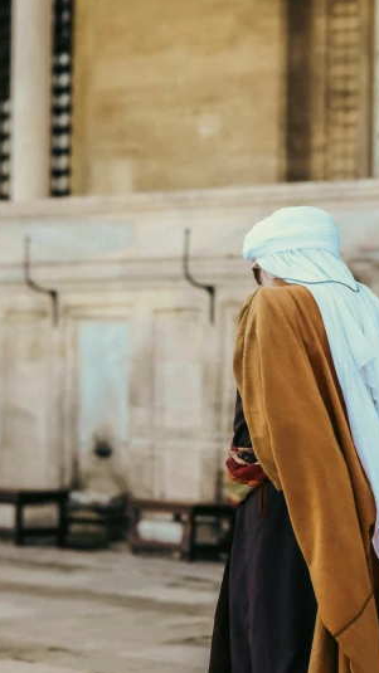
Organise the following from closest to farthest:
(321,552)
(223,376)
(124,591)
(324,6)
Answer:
(321,552) < (124,591) < (223,376) < (324,6)

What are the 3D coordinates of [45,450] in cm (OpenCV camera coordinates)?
(-123, 98, 1545)

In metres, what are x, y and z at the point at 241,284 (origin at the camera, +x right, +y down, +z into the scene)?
(0.40, -0.40, 13.93)

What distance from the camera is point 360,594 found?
437 cm

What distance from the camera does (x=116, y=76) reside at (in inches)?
820

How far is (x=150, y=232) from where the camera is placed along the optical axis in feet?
48.2

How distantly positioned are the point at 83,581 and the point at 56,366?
3.31 m

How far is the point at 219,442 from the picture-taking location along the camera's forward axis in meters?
14.2

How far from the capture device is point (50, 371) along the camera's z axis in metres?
15.4

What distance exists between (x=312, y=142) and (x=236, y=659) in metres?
15.1

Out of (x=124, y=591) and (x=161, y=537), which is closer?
(x=124, y=591)

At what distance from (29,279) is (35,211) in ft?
1.96

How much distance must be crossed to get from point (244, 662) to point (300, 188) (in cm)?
928

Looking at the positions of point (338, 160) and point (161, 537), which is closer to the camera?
point (161, 537)

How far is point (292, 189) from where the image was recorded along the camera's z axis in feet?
45.1

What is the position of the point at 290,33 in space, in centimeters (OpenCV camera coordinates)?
(107, -323, 1930)

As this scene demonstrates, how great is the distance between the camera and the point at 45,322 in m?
15.4

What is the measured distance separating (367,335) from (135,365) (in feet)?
33.2

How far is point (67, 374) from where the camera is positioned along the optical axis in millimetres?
15279

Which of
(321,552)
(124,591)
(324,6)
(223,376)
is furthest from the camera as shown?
(324,6)

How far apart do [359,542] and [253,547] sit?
1.15 feet

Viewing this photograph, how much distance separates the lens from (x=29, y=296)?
1556 cm
